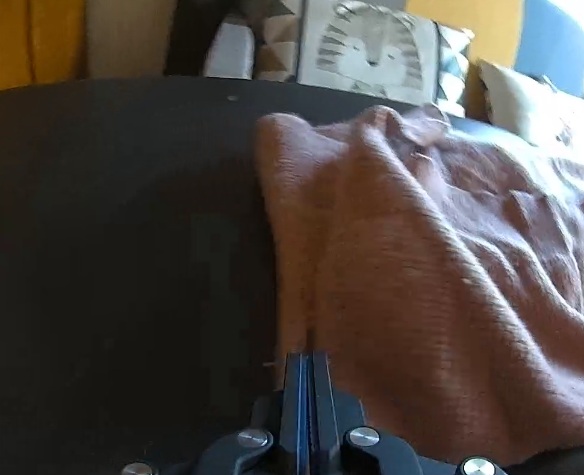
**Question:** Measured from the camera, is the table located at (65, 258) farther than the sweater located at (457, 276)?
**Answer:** Yes

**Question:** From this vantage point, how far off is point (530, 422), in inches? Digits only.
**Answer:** 4.0

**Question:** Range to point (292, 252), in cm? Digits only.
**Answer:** 16.3

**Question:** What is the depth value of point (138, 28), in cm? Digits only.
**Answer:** 82.1

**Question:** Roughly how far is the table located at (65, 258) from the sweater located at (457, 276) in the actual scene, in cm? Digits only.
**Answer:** 17.2

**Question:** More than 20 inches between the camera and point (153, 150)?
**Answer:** No

